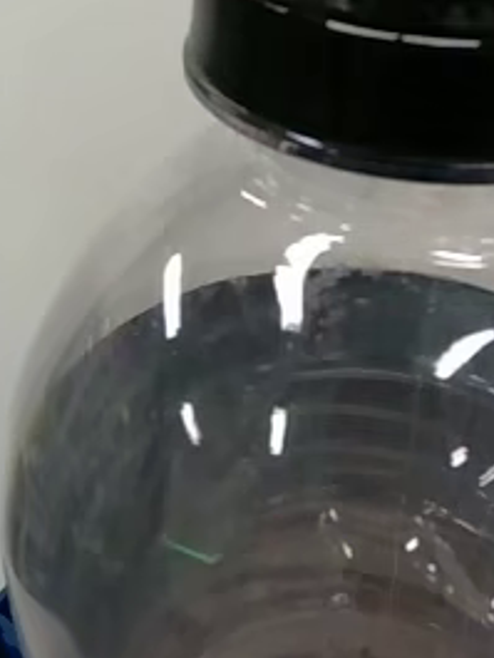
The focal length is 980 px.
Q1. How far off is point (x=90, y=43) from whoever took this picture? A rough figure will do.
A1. Approximately 35 cm.

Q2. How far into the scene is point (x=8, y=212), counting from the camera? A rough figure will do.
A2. 39 cm.

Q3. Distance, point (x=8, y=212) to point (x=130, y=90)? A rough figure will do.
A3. Approximately 8 cm.

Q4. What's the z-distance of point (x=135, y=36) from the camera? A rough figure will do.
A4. Around 34 cm.

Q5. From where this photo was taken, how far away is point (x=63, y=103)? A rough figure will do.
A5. That's 36 cm.

